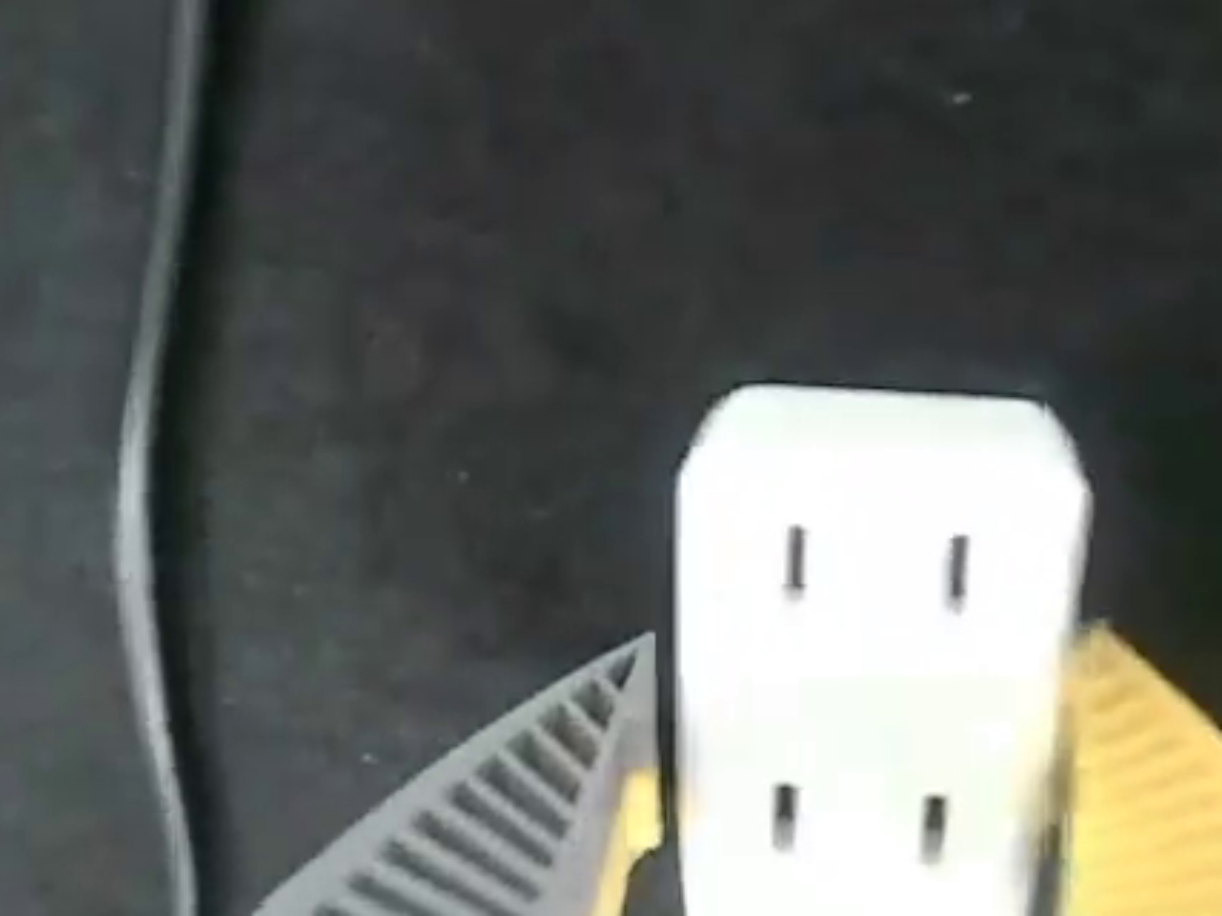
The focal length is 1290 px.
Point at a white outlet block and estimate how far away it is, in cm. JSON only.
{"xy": [882, 525], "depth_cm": 11.3}
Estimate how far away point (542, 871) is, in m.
0.098
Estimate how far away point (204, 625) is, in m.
0.170
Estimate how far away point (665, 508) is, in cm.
15.6
